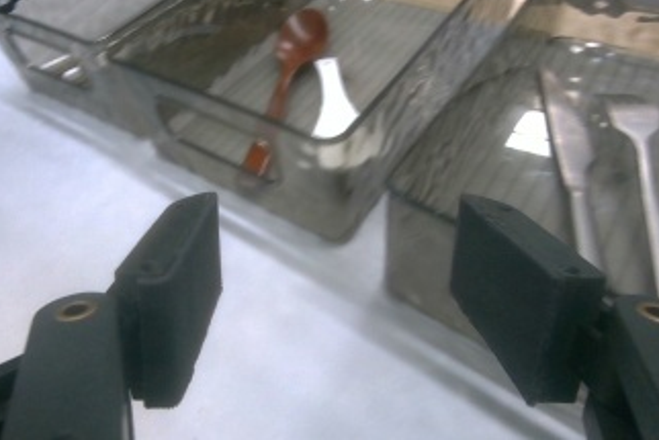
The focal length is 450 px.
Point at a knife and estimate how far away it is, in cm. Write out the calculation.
Location: (569, 134)
Opposite edges: (559, 171), (591, 163)
Size in pixels = √((591 − 559)² + (171 − 163)²) = 33 px
Actual size ≈ 1.9 cm
Depth = focal length × actual size / size in pixels = 450 × 1.9 / 33 = 25.9 cm
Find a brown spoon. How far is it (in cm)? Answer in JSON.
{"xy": [303, 35], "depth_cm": 33.7}
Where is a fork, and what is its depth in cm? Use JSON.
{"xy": [635, 117], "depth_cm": 26.5}
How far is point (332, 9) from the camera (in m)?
0.396
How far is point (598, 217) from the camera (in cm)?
22.5
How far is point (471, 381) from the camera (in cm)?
18.6
